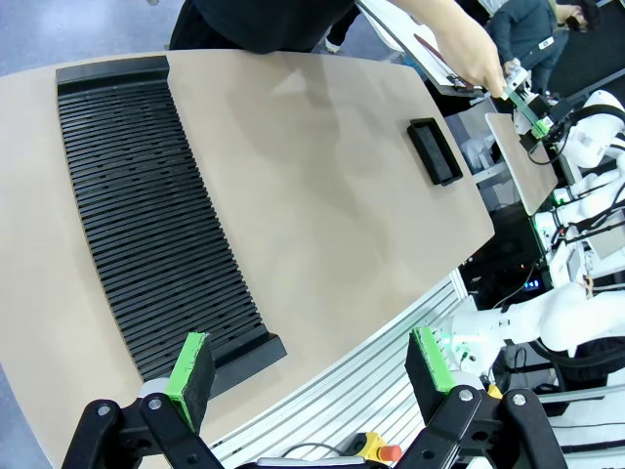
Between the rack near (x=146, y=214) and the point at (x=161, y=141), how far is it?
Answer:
Approximately 11.3 cm.
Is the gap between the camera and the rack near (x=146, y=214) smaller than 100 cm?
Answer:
Yes.
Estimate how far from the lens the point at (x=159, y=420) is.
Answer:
Approximately 8.7 cm.
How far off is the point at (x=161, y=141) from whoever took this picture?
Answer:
Approximately 45.7 cm.
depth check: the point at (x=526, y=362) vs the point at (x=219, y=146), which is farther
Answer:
The point at (x=526, y=362).
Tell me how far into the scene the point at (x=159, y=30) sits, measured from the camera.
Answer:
Approximately 156.2 cm.
